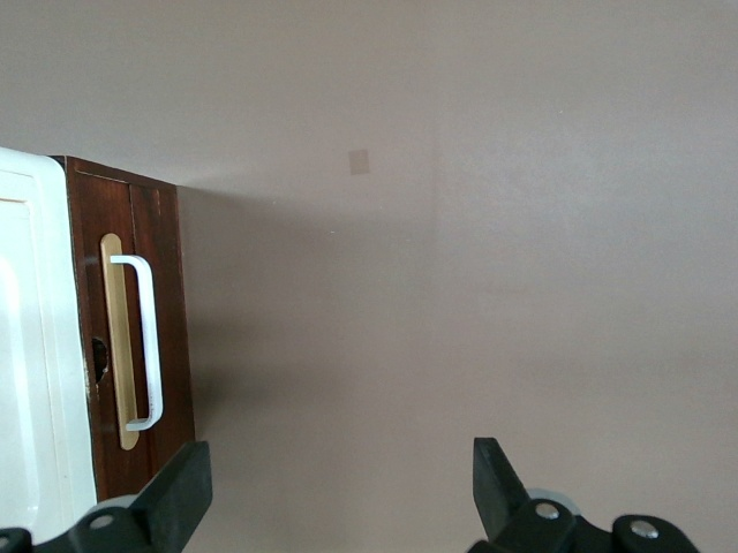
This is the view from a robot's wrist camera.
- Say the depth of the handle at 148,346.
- About 0.437 meters
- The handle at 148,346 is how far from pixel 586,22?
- About 0.610 meters
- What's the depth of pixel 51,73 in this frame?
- About 0.536 meters
